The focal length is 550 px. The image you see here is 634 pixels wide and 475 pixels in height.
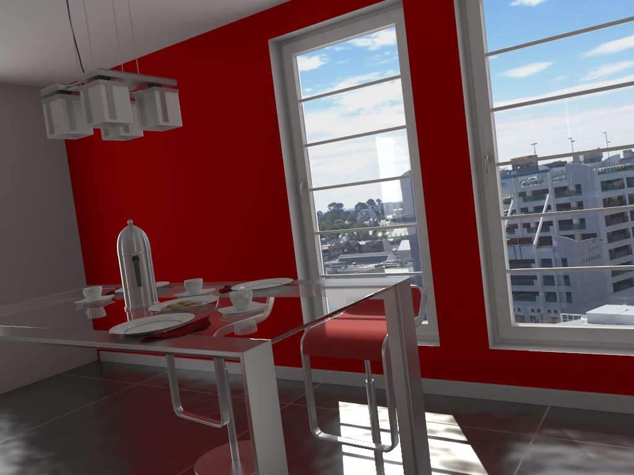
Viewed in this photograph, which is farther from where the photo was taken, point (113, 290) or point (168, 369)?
point (168, 369)

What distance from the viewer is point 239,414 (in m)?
3.44

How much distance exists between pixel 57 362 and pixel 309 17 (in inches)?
147

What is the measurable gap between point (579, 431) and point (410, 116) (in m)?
1.96

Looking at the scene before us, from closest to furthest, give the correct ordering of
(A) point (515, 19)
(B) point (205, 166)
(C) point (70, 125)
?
(C) point (70, 125)
(A) point (515, 19)
(B) point (205, 166)

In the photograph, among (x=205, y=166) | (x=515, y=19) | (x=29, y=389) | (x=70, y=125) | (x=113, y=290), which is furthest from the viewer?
(x=29, y=389)

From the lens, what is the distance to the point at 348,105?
3621 mm

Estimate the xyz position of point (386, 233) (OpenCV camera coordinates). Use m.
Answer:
(0.45, -0.03, 3.58)

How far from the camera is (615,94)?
2.78m

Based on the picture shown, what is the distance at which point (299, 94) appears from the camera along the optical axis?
382 cm

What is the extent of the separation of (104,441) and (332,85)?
2655 mm

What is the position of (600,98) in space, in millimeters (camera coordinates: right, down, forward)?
(1458, -714, 2820)

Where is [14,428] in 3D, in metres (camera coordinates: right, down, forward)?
(-2.03, 1.28, 3.69)

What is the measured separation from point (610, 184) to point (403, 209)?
1173 mm

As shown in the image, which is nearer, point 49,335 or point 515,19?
point 49,335

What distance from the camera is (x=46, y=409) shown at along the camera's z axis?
3999mm

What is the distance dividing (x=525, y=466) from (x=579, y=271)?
1.12m

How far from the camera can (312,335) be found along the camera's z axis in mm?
2275

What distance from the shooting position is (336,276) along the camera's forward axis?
383cm

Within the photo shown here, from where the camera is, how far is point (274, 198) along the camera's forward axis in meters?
3.89

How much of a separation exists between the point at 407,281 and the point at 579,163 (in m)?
1.72

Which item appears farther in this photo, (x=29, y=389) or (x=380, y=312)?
(x=29, y=389)

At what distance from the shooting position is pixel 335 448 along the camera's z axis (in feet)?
9.24
